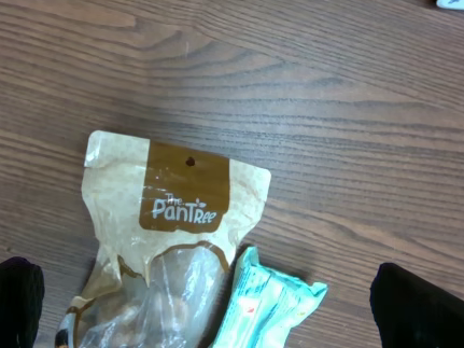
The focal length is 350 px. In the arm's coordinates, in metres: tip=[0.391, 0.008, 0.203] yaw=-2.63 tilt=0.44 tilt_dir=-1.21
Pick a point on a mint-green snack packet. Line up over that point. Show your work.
Mint-green snack packet: pixel (272, 301)
Where the gripper would land: (185, 197)
Gap right in the picture ≈ 0.069 m
Gap up in the picture ≈ -0.083 m
Picture right, in the arm's axes = (cos(yaw), sin(yaw)) = (cos(-2.63), sin(-2.63)) = (-0.872, -0.490)
Picture up, in the arm's axes = (-sin(yaw), cos(yaw)) = (0.490, -0.872)
Move = gap right × picture right + gap up × picture up = 0.069 × (-0.872, -0.490) + (-0.083) × (0.490, -0.872) = (-0.101, 0.039) m
Goal = tip + move = (0.391, 0.008) + (-0.101, 0.039) = (0.290, 0.047) m
Distance to move = √((-0.101)² + 0.039²) = 0.108 m
Lined up already (within 0.02 m)? 0.108 ≥ 0.02, so no
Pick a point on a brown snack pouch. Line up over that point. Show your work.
Brown snack pouch: pixel (174, 197)
Where the gripper would land: (185, 197)
Gap right in the picture ≈ -0.008 m
Gap up in the picture ≈ 0.000 m
Picture right, in the arm's axes = (cos(yaw), sin(yaw)) = (cos(-2.63), sin(-2.63)) = (-0.872, -0.490)
Picture up, in the arm's axes = (-sin(yaw), cos(yaw)) = (0.490, -0.872)
Move = gap right × picture right + gap up × picture up = -0.008 × (-0.872, -0.490) + 0.000 × (0.490, -0.872) = (0.007, 0.004) m
Goal = tip + move = (0.391, 0.008) + (0.007, 0.004) = (0.398, 0.012) m
Distance to move = √(0.007² + 0.004²) = 0.008 m
Lined up already (within 0.02 m)? 0.008 < 0.02, so yes
